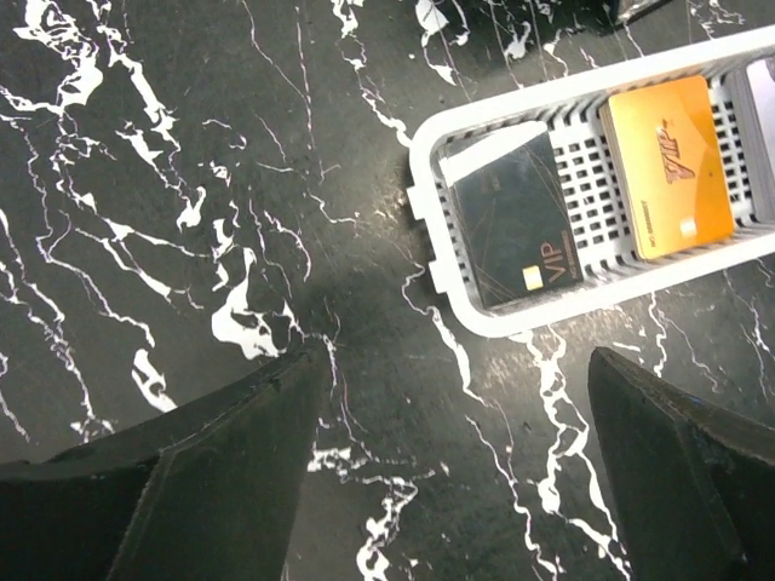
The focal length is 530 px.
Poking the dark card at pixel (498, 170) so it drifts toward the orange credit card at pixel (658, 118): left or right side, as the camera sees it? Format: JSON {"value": "left"}
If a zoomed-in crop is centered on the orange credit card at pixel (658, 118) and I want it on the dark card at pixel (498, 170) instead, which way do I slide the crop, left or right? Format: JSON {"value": "left"}
